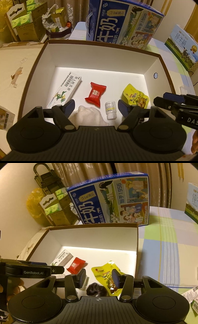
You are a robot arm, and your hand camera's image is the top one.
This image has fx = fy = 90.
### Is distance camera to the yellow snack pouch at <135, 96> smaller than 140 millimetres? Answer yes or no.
No.

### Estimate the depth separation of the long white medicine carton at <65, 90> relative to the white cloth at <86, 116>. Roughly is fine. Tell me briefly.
Roughly 52 millimetres farther from the camera.

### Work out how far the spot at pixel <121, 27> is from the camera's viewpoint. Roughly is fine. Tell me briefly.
263 millimetres from the camera.

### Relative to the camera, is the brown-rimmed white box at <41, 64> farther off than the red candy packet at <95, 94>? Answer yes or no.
No.

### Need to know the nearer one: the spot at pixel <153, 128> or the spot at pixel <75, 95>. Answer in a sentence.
It looks like the spot at pixel <153, 128> is nearer.

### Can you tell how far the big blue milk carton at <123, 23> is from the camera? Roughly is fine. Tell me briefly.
249 millimetres from the camera.

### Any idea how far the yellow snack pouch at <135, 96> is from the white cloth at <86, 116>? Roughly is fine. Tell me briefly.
Estimated: 165 millimetres.

